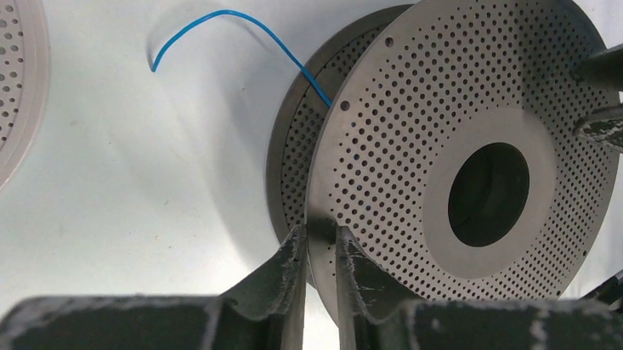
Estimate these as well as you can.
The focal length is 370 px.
Operator: If this photo were flipped horizontally, left to right, would the grey spool at (x=489, y=175) be on the left or right side of the white perforated spool at (x=12, y=76)?
Robot: Left.
Operator: Would shifting the white perforated spool at (x=12, y=76) to the left, in the camera's view, reduce its clearance from the grey spool at (x=489, y=175)?
Robot: No.
